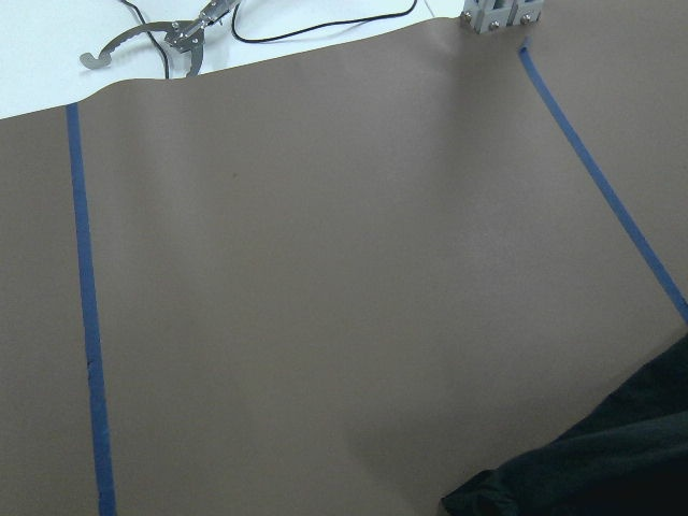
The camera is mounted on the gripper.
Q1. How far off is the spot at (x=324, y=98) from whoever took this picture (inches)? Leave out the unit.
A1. 17.2

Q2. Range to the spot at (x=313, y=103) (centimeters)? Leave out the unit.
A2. 43.4

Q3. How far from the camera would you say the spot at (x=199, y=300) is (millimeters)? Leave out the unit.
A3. 355

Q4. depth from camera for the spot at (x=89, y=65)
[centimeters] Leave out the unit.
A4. 58.3

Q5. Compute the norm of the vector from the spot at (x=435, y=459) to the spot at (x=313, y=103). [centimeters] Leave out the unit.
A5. 29.9

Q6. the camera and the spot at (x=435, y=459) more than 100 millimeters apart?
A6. Yes

